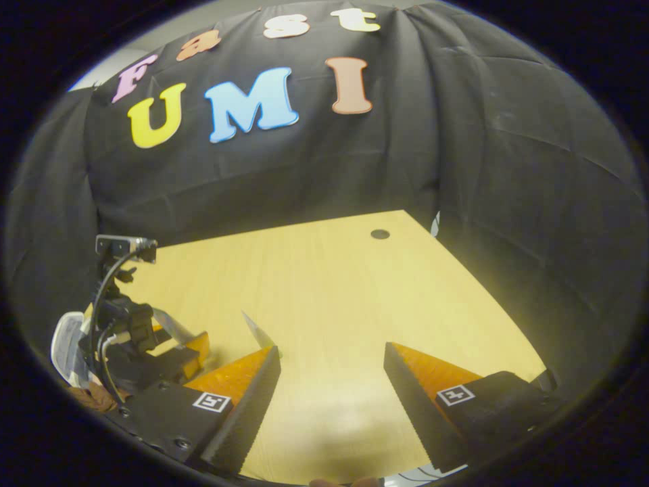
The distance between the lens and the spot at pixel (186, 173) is 76 centimeters.
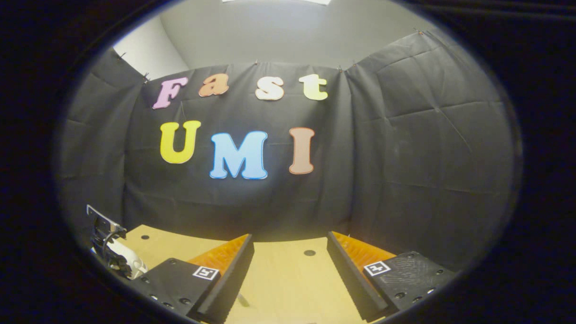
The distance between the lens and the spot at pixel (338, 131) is 101 centimeters.
